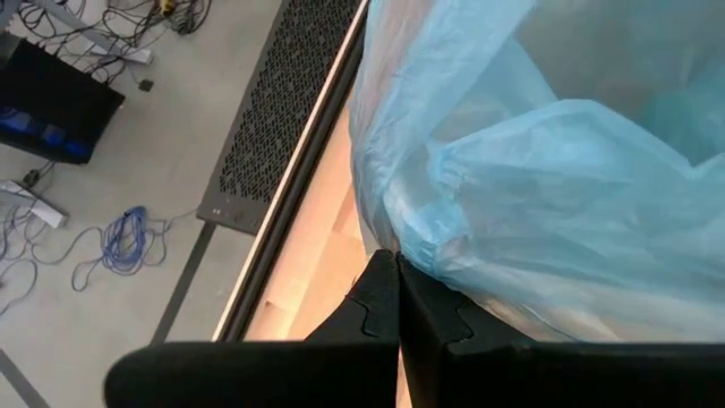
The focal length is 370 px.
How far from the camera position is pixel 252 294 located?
42.1cm

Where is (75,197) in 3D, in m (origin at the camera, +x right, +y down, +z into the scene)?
(-1.576, -0.054, 1.971)

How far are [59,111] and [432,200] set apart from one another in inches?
93.77

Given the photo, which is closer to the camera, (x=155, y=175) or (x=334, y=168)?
(x=334, y=168)

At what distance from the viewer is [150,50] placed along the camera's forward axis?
2109 mm

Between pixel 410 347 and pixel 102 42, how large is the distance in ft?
8.628

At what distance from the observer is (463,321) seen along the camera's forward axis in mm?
65

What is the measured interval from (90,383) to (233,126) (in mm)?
1472

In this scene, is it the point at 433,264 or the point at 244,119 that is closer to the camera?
the point at 433,264

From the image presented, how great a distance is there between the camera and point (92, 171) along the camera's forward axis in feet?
6.503

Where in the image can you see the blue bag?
(544, 170)

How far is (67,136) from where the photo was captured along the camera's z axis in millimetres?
1906

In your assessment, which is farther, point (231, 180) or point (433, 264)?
point (231, 180)

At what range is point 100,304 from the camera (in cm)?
165.6

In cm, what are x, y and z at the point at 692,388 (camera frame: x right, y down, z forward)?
(3.3, 1.8, 3.7)

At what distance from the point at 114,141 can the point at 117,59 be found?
523 millimetres

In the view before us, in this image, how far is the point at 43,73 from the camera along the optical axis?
172.3 cm

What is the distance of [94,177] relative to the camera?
1960 millimetres
